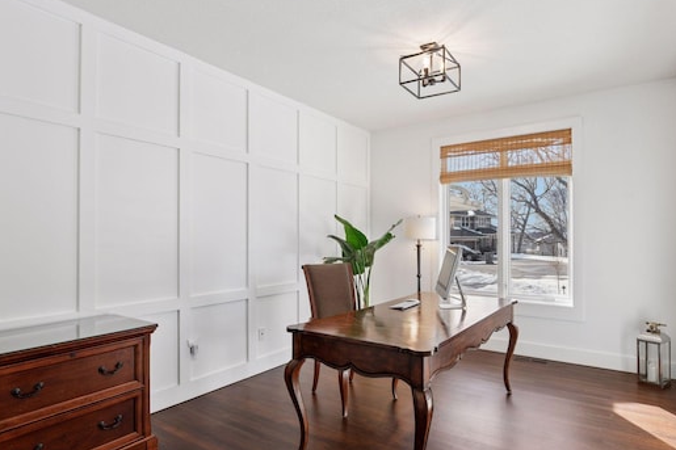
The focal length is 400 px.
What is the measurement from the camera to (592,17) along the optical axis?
249cm

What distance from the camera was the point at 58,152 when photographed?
2525 millimetres

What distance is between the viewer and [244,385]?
3399mm

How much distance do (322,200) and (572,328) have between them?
2.87 m

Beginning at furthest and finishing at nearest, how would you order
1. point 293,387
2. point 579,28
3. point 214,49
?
point 214,49 > point 579,28 > point 293,387

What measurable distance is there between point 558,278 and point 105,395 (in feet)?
12.8

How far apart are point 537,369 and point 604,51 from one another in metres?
2.71

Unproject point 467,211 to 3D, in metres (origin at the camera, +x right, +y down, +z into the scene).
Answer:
(1.50, -0.15, 4.56)

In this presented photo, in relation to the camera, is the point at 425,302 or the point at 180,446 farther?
the point at 425,302

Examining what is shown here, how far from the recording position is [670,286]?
332cm

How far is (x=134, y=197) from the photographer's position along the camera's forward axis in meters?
2.87

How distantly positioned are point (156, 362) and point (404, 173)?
3.34m

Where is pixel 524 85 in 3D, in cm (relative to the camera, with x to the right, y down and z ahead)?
(170, -126, 361)

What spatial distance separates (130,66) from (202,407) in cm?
244

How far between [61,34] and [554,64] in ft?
11.3

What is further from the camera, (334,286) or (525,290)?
(525,290)

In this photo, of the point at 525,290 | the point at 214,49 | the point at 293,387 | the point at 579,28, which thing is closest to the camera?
the point at 293,387

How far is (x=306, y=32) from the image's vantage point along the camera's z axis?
2808 mm

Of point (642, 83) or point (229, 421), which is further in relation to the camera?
point (642, 83)

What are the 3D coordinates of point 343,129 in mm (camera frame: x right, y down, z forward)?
(76, -1131, 4837)

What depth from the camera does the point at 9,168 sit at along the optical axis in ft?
7.68

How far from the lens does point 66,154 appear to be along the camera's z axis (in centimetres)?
256

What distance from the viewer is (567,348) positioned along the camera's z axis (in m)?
3.77
